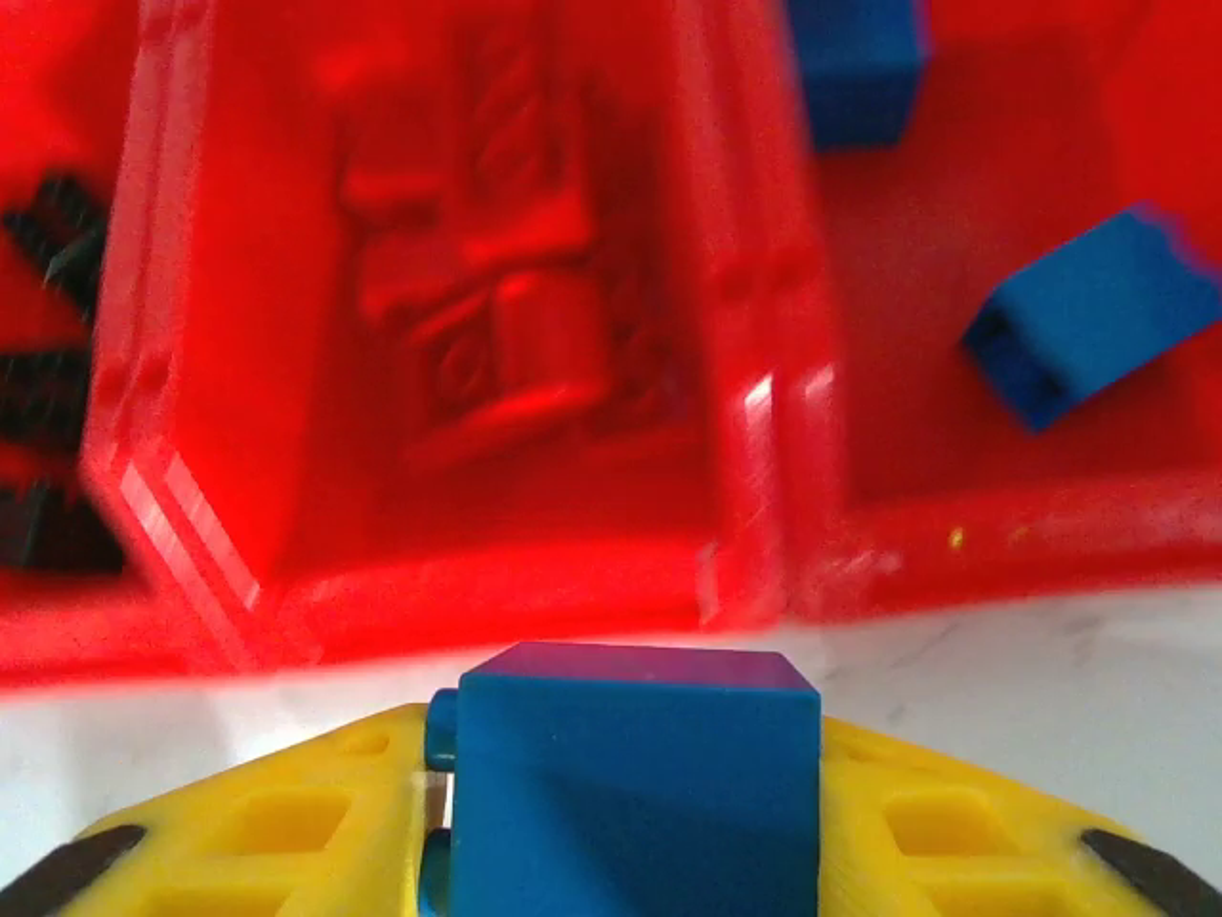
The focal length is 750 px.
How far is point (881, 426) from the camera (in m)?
0.20
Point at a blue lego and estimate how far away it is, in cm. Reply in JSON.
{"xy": [634, 782], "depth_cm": 7.2}
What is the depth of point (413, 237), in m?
0.20
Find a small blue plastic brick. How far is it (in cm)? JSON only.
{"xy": [1104, 304], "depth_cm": 16.3}
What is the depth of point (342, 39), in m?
0.20
